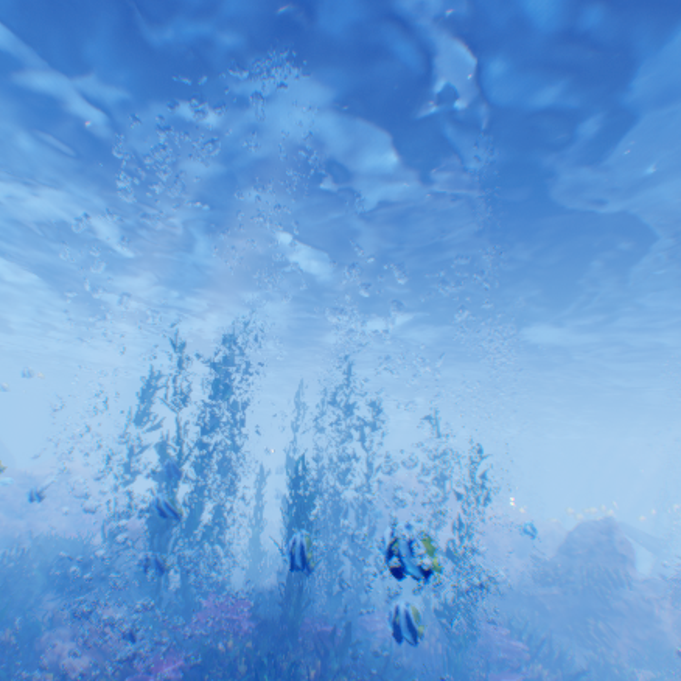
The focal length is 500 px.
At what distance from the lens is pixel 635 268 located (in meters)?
17.9

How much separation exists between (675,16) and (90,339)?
1445 inches

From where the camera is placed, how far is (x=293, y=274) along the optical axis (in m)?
20.6

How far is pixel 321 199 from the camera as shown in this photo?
49.3ft

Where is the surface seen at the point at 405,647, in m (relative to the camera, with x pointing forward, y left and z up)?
(13.62, -1.76, -8.69)

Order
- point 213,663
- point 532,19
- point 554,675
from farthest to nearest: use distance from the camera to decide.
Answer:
point 554,675 → point 532,19 → point 213,663

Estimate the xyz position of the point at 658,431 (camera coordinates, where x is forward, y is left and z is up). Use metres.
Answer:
(50.25, -29.29, -8.86)

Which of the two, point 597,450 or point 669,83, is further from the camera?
point 597,450

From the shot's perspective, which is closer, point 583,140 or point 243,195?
point 583,140

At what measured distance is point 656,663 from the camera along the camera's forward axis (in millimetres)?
14837

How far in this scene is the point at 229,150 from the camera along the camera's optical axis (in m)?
13.0

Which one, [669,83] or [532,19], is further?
[669,83]

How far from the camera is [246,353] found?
46.9 feet

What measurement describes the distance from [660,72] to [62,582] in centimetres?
1933

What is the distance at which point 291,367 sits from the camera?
38762mm

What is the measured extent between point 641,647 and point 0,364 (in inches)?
2463

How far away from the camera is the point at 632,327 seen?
23343 millimetres

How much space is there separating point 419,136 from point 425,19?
3.00 metres

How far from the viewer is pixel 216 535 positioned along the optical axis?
39.4 feet

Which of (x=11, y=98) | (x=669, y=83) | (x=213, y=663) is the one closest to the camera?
(x=213, y=663)

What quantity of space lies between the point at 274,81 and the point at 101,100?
4.20 m

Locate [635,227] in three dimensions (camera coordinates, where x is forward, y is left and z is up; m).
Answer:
(15.46, -8.07, 3.03)

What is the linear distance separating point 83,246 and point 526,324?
64.3ft
